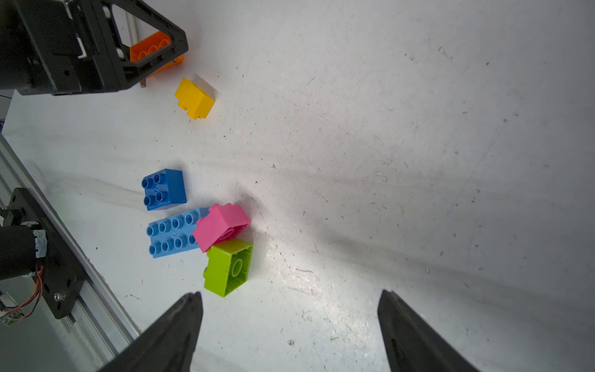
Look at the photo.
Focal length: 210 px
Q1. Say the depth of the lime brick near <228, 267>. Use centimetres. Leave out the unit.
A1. 15.2

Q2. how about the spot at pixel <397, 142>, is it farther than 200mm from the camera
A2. No.

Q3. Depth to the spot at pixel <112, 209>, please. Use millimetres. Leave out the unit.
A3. 247

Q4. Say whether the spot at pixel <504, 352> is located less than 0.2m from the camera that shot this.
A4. Yes.

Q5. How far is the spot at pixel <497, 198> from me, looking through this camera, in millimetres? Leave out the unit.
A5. 124

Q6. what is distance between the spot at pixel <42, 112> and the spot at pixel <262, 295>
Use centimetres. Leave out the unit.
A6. 42.5

